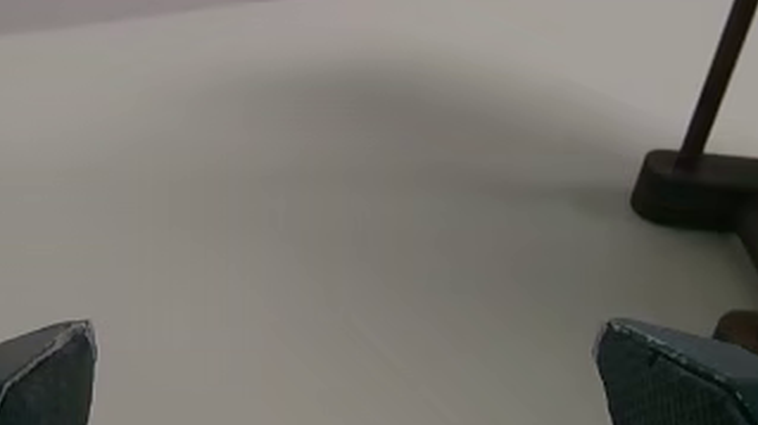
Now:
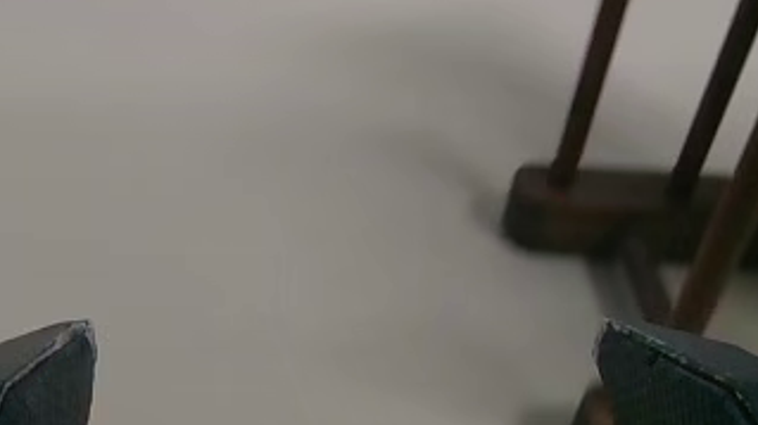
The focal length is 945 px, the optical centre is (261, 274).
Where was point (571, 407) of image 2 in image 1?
hidden
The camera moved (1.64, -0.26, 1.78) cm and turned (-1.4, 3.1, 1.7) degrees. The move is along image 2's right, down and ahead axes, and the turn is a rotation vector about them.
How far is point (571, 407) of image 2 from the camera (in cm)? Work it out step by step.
In image 1: hidden, so can't triangulate
Estimated depth ≈ 22.5 cm
